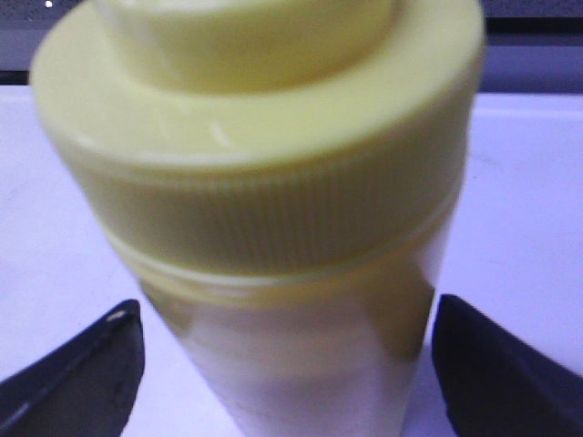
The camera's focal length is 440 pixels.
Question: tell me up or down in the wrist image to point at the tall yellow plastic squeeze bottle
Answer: Up

